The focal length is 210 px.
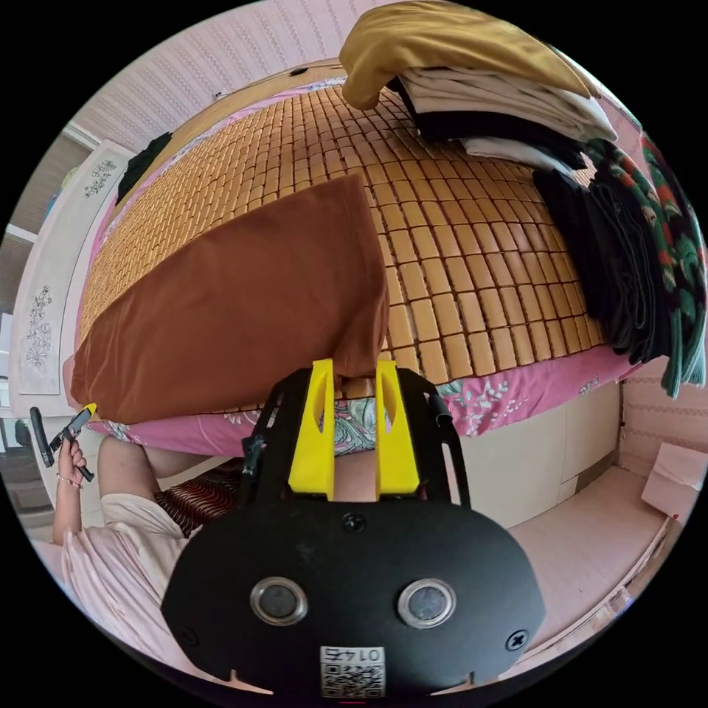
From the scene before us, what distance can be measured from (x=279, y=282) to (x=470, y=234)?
0.772 ft

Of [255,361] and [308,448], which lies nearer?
[308,448]

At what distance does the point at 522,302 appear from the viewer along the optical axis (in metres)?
0.184

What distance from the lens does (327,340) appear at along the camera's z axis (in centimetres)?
20.7

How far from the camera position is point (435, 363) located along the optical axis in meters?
0.199

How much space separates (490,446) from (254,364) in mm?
904

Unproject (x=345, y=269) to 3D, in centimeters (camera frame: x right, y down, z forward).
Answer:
(-1.0, -10.0, 20.6)

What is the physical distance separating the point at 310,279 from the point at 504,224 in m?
0.261

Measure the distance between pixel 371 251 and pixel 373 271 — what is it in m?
0.023

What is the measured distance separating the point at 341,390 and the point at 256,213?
10.01 inches

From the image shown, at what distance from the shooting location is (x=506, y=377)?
0.187 m

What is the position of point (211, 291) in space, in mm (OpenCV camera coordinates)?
(-189, -95, 224)

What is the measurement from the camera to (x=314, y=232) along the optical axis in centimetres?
21.1

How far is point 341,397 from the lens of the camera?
0.215 meters

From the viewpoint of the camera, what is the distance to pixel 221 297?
0.223 metres

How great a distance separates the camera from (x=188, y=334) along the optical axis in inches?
9.05

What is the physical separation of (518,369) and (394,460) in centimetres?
20.5

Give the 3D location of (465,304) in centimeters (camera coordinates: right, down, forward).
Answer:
(11.8, -6.2, 19.7)

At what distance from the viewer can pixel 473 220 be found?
198 mm

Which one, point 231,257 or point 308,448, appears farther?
point 231,257
